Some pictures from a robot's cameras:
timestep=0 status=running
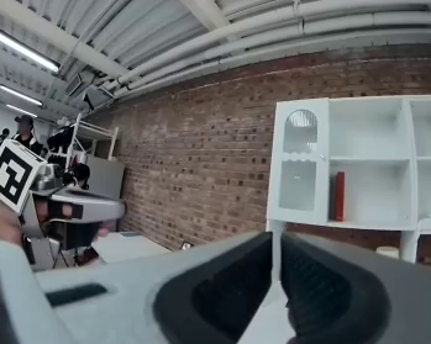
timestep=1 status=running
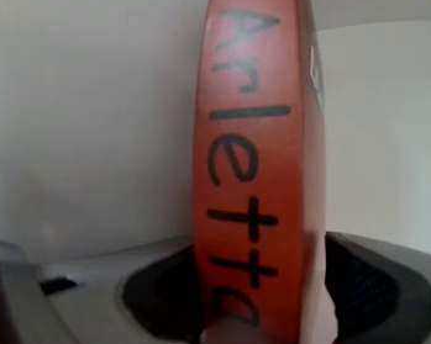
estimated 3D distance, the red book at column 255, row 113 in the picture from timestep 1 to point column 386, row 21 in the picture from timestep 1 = 23 centimeters
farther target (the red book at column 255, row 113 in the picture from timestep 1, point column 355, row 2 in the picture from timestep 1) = point column 355, row 2 in the picture from timestep 1
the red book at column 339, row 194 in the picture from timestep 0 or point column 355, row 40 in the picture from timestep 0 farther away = point column 355, row 40 in the picture from timestep 0
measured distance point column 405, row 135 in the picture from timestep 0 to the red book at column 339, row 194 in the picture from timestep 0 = 47 centimeters
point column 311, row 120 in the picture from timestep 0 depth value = 86 centimeters
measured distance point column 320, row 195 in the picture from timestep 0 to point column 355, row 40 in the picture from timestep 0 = 127 centimeters
